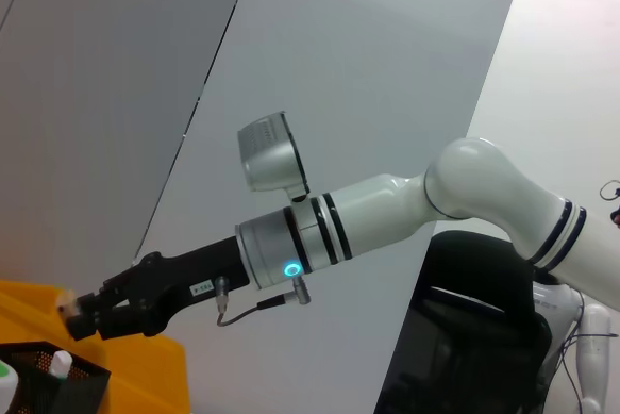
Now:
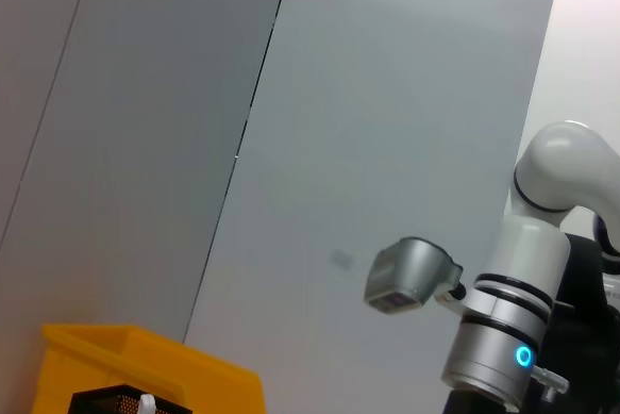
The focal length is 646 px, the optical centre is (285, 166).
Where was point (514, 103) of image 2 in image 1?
[461, 105]
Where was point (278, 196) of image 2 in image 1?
[224, 174]
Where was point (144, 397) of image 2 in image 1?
[59, 354]
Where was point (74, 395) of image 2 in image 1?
out of view
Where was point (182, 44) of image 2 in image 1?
[140, 10]
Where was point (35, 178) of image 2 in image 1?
out of view
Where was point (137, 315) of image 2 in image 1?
[69, 278]
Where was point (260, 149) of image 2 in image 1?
[210, 125]
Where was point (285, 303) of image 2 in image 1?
hidden
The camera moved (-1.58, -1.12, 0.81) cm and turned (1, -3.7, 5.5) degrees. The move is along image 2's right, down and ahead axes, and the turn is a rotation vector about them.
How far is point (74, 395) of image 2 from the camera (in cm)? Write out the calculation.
In image 1: out of view, so can't triangulate
Estimated depth: about 50.0 cm
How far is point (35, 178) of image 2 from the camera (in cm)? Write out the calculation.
In image 1: out of view, so can't triangulate
Estimated depth: about 62.2 cm
